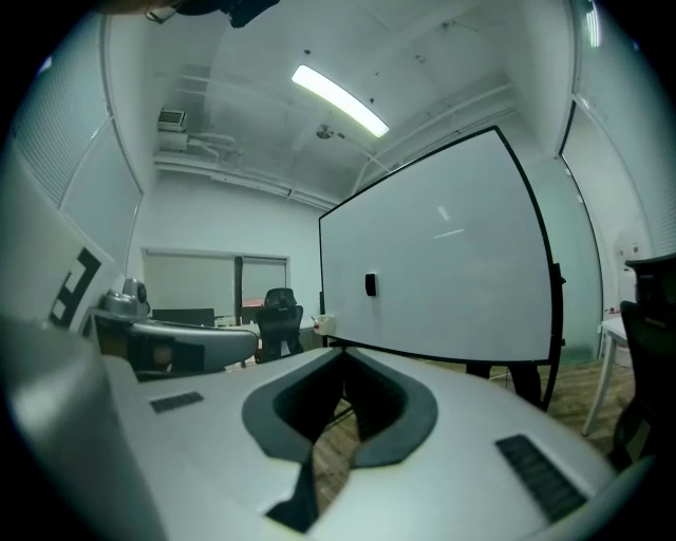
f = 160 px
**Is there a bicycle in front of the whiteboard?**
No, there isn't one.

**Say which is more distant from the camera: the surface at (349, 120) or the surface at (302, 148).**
The surface at (302, 148)

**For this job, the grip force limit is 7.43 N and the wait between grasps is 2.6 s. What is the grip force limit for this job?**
7.43 N

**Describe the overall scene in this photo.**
This is a wide fisheye view of an office-like room with pale walls and exposed pipes near the ceiling. A large framed whiteboard stands in the middle, with dark office chairs and desks around it. Pale gripper parts with dark pads fill the foreground.

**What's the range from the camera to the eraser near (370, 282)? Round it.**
0.8 meters

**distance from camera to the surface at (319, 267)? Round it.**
3.0 meters

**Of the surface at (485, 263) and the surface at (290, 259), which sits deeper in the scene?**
The surface at (290, 259)

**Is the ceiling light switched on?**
Yes, the long light on the ceiling is glowing.

